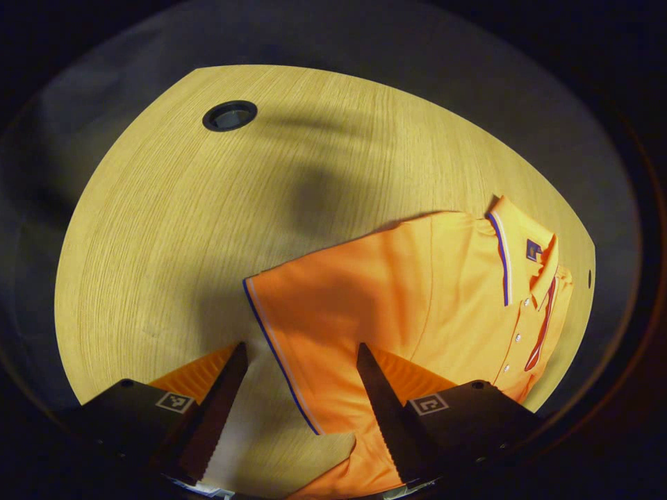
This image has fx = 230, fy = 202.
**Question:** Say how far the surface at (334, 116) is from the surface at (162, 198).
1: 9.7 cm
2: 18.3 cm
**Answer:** 2

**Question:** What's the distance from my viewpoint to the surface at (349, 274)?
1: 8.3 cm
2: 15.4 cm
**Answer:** 2

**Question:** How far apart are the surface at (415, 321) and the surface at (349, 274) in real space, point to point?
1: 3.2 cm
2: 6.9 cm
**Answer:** 2

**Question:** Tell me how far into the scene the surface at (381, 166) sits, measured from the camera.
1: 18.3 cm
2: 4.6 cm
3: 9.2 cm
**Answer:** 1

